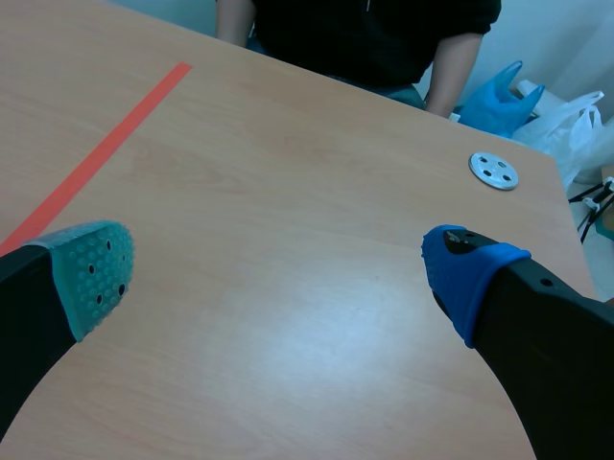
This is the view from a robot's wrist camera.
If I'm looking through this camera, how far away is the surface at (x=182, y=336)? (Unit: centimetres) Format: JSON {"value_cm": 30.6}
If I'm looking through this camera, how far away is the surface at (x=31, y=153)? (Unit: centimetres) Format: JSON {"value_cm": 37.5}
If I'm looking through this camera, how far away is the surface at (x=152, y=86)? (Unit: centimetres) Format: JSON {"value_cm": 48.0}
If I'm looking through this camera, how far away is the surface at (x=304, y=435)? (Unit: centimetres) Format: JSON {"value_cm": 28.3}
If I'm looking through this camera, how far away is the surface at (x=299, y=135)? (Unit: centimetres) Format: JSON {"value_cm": 49.3}
